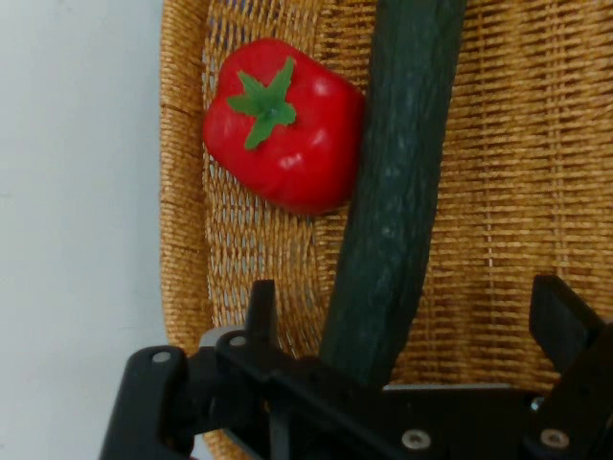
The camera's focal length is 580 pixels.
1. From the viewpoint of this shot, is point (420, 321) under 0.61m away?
Yep
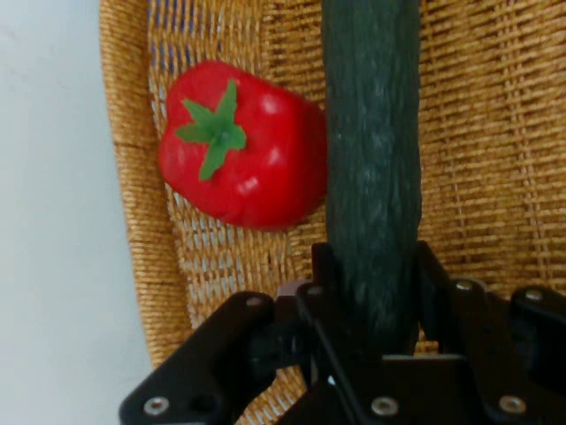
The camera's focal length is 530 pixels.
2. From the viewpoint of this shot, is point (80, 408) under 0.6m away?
Yep
